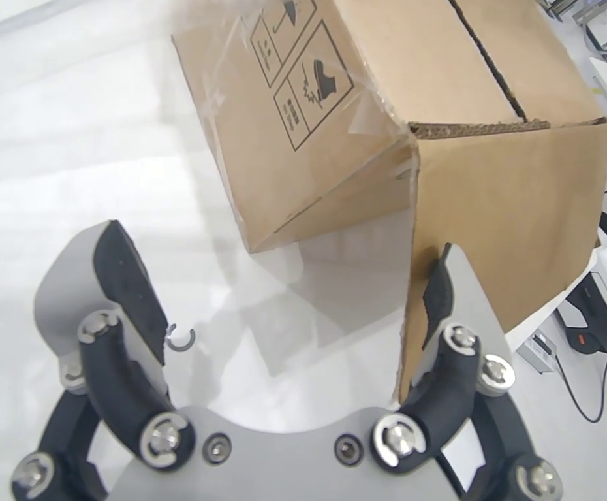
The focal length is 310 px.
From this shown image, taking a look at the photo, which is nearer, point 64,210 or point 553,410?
point 64,210

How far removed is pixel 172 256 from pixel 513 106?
22.5 centimetres

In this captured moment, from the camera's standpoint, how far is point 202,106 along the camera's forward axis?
238 millimetres

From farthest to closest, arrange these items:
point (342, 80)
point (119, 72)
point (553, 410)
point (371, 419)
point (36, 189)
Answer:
point (553, 410) → point (119, 72) → point (36, 189) → point (342, 80) → point (371, 419)

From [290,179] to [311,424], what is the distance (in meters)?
0.178

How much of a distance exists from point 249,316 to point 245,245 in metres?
0.053

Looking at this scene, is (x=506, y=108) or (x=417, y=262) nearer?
(x=417, y=262)

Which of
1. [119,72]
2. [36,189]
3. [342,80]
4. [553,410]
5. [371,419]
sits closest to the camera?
[371,419]

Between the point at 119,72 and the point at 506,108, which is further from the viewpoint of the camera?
the point at 119,72

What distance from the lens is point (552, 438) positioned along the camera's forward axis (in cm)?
141.2

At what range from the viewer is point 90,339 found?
75 mm

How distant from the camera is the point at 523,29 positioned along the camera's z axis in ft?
0.715

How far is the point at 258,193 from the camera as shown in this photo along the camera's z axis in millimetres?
204

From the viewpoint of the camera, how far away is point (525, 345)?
1.339m

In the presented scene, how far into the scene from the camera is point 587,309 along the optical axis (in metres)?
1.516

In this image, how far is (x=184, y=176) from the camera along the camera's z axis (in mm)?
233

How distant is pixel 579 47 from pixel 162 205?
5.739 metres

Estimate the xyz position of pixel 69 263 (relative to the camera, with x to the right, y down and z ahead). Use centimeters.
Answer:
(-6.7, 0.4, 8.3)

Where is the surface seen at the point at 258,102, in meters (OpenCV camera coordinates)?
(-0.026, -0.086, 0.175)

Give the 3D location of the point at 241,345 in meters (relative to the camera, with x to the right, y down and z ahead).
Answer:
(-0.044, 0.067, 0.224)

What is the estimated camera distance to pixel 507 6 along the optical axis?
21.8 centimetres

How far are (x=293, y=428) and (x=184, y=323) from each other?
10.8 cm

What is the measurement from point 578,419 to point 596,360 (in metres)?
0.431
